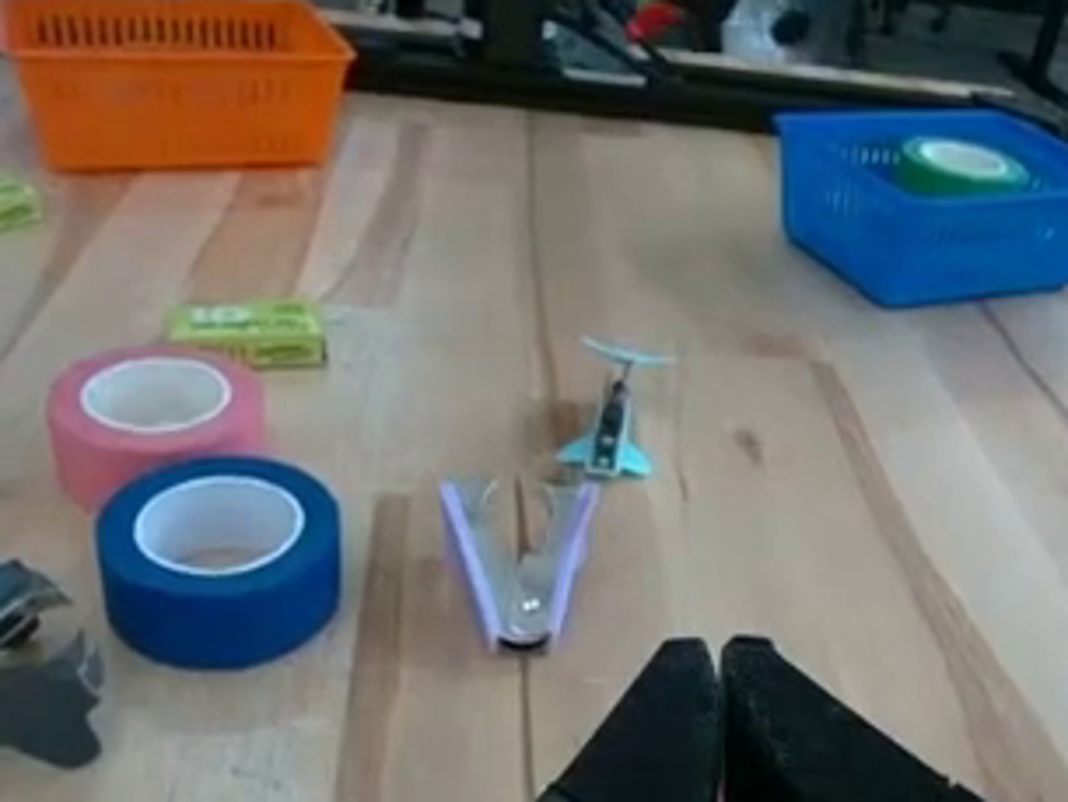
width (the blue tape roll seen at (222, 530)) (cm) = 6
depth to the blue tape roll seen at (222, 530) (cm) = 30
